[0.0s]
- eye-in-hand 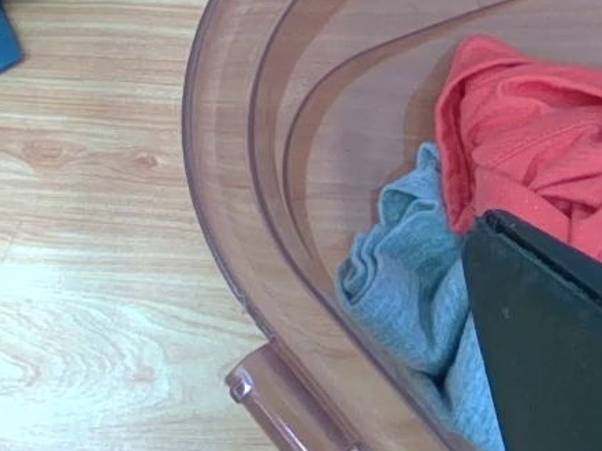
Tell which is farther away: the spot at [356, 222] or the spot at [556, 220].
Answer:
the spot at [356, 222]
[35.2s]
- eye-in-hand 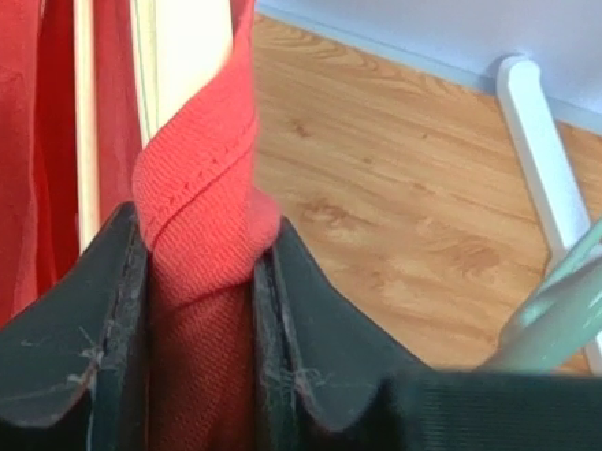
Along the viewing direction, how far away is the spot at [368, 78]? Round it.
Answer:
0.71 m
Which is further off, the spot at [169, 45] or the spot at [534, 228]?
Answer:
the spot at [534, 228]
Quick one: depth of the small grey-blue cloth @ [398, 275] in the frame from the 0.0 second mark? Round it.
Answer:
0.30 m
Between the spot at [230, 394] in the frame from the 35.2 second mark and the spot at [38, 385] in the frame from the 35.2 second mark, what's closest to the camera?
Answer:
the spot at [38, 385] in the frame from the 35.2 second mark
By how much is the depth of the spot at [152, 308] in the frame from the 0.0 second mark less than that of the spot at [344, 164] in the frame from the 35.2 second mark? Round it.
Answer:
0.31 m
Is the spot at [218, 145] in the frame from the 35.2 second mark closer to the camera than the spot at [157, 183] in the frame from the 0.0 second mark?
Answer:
yes
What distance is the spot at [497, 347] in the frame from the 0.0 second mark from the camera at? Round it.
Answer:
0.14 m
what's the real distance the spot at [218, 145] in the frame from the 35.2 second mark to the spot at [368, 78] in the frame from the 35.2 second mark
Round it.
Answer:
0.61 m
